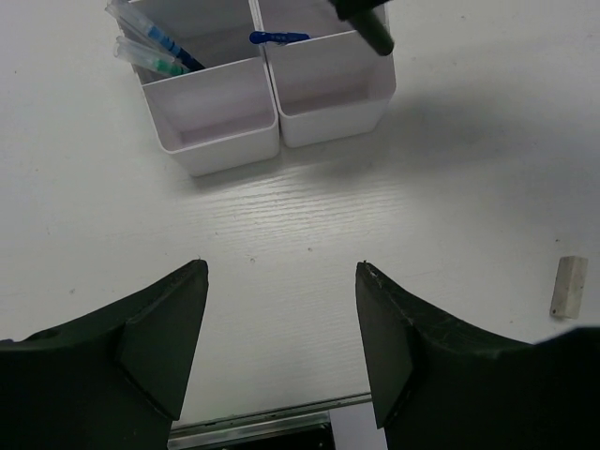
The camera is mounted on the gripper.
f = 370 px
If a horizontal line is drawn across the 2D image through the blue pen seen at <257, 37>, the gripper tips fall below it.
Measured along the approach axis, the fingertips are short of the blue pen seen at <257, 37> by 180 millimeters.
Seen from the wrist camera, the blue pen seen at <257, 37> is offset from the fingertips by 21 millimeters left.
